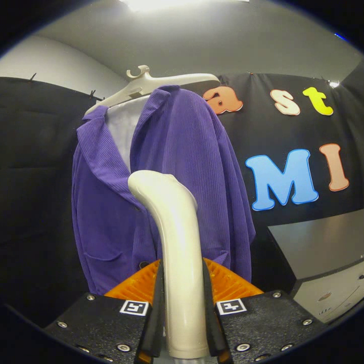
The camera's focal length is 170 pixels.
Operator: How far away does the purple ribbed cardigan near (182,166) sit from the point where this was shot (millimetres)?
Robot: approximately 267 millimetres
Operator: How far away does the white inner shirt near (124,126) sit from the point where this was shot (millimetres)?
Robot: approximately 322 millimetres
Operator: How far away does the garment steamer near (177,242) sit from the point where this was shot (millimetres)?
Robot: approximately 116 millimetres
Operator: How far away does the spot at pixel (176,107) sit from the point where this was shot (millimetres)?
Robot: approximately 280 millimetres
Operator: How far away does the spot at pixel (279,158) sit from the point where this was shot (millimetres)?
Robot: approximately 714 millimetres
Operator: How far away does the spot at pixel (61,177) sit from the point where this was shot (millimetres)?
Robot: approximately 728 millimetres
